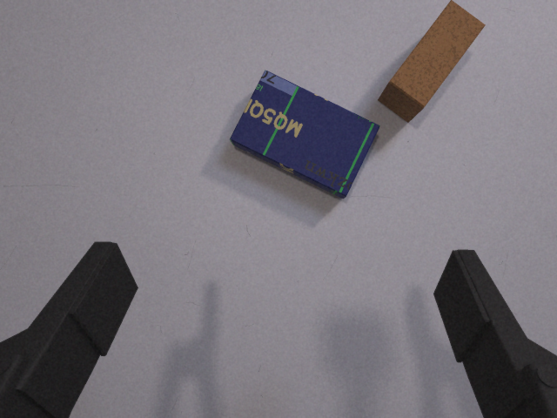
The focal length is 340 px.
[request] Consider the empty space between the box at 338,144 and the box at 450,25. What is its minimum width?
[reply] 1.8 centimetres
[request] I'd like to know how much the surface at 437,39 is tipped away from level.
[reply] 0 degrees
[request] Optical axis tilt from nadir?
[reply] 5 degrees
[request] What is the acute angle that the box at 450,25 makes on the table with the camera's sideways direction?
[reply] 53 degrees
